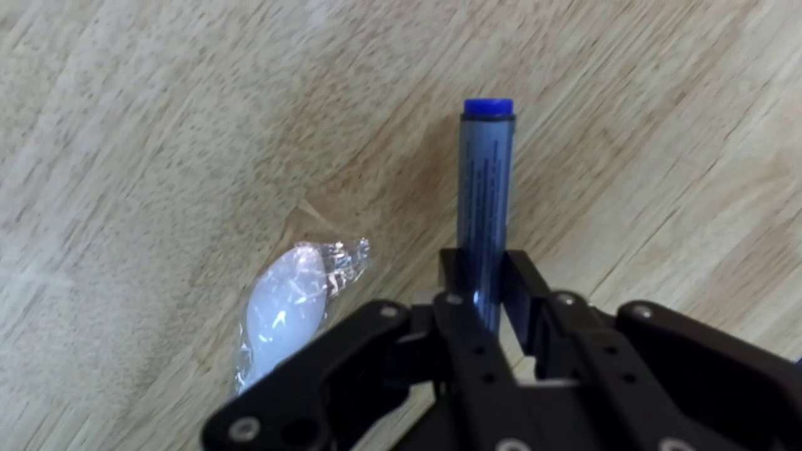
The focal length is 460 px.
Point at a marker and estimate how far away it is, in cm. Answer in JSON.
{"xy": [489, 113], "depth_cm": 14.7}
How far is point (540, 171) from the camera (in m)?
0.21
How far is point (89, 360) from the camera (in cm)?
18.8
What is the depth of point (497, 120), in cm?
14.7
